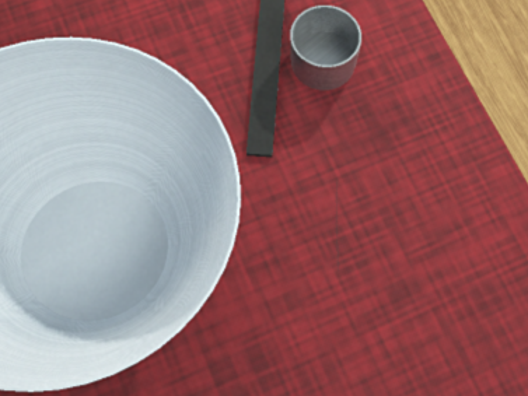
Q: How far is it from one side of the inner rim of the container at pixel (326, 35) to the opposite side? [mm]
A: 35
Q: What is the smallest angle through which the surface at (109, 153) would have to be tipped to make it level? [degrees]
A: 55
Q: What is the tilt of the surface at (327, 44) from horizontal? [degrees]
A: 0
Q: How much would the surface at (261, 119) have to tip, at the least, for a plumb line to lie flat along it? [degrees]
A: 90
